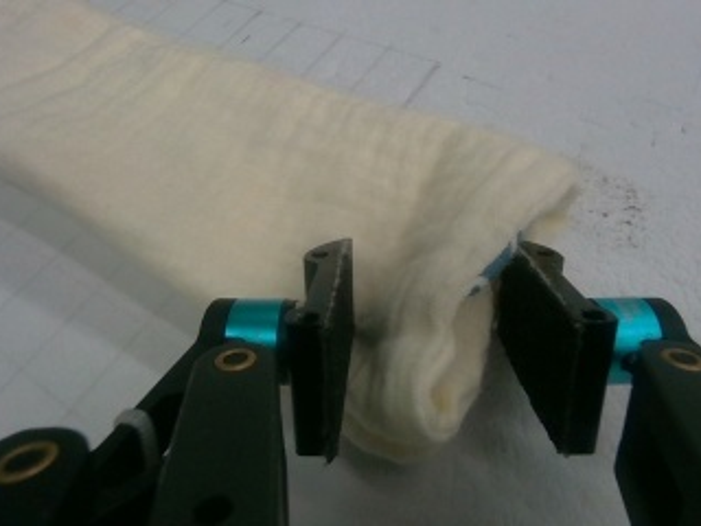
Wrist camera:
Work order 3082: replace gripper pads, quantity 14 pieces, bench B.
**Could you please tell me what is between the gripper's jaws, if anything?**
A folded piece of fabric

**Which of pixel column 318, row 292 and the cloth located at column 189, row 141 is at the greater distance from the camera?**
cloth located at column 189, row 141

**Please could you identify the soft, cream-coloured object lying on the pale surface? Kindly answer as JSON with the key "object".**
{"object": "cloth"}

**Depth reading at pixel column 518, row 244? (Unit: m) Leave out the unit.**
0.090

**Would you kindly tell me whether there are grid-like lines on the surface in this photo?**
Yes, there are.

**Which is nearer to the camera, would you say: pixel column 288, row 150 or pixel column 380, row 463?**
pixel column 380, row 463

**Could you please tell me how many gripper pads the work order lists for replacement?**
14 pieces

